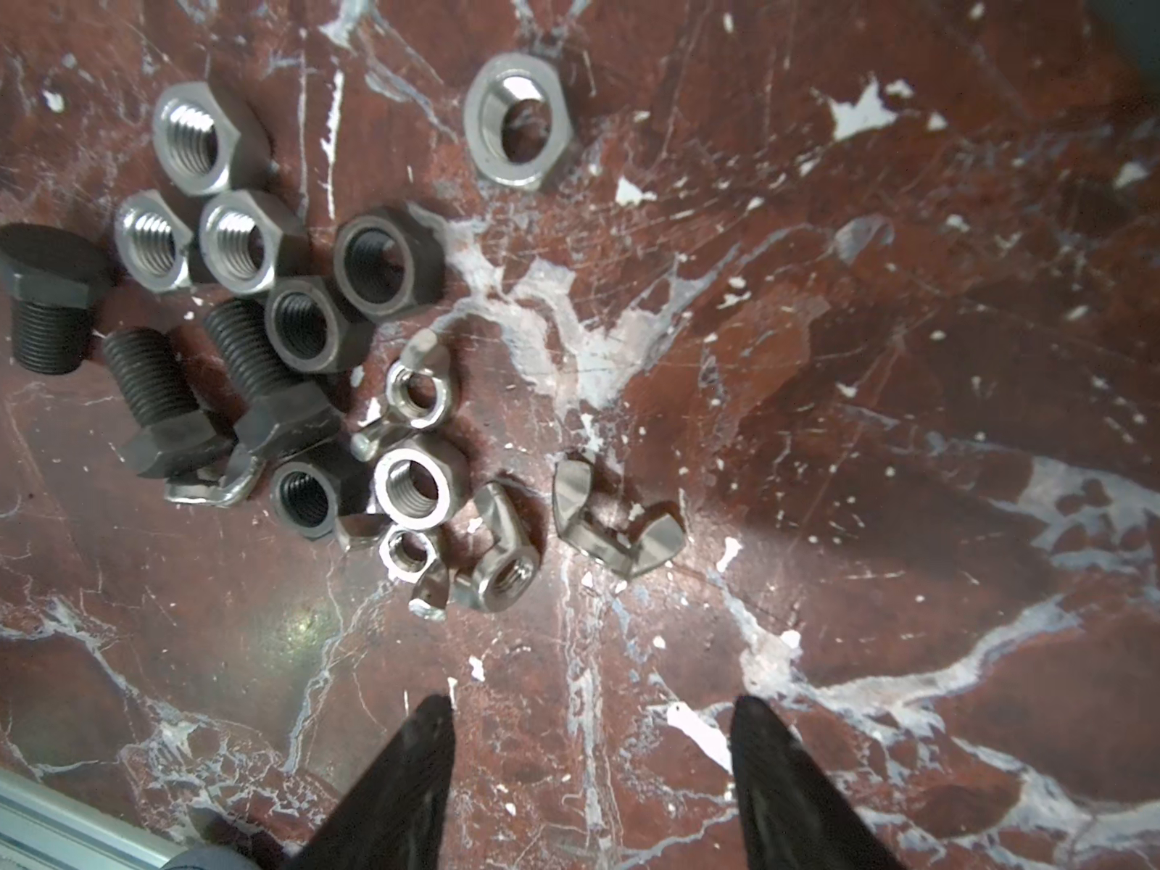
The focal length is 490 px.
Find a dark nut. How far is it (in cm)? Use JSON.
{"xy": [322, 351], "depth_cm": 13.1}
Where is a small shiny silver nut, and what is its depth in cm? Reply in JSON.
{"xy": [206, 128], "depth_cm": 13.2}
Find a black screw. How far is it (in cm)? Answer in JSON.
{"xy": [51, 267], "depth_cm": 14.1}
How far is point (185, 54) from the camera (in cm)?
13.5
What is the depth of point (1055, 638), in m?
0.121
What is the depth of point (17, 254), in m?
0.137
